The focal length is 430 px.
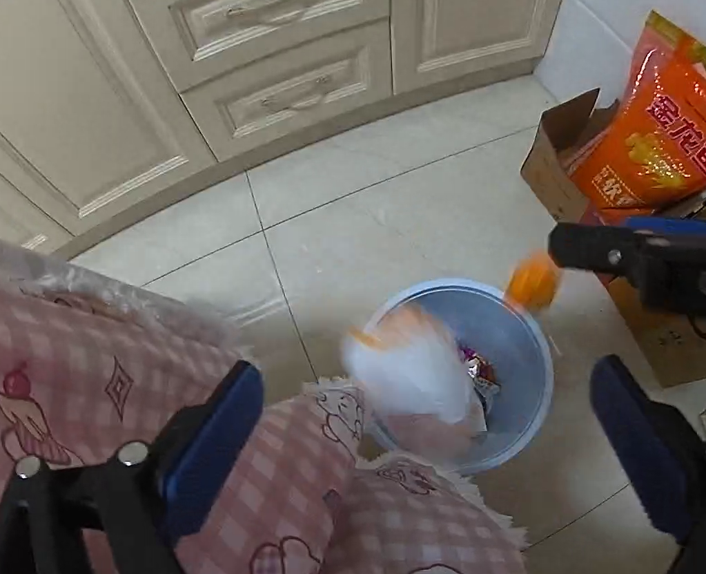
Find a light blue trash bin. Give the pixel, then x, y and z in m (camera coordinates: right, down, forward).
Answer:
(528, 337), at (0.226, 0.069, 0.519)

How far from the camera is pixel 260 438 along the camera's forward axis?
0.693 ft

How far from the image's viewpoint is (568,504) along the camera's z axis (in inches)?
25.39

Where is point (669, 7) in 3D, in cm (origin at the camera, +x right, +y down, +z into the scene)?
(51.6, -46.9, 45.0)

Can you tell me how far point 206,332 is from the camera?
36.1cm

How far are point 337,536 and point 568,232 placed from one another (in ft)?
0.666

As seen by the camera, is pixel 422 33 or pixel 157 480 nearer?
pixel 157 480

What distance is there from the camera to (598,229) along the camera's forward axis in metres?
0.140

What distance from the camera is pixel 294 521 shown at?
17.7 centimetres

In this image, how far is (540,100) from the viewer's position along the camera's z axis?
3.064ft

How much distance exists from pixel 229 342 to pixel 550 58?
972 millimetres

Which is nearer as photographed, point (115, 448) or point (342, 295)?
point (115, 448)

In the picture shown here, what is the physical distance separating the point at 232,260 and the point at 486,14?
29.11 inches

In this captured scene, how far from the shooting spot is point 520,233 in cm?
82.5

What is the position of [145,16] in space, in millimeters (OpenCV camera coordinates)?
(-331, -384, 487)

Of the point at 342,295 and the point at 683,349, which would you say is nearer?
the point at 683,349

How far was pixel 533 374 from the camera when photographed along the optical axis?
20.86 inches

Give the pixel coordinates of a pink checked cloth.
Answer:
(42,371)

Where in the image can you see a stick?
(533,285)

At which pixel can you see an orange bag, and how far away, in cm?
(677,144), 51.8 cm

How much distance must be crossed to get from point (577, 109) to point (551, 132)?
0.083 meters
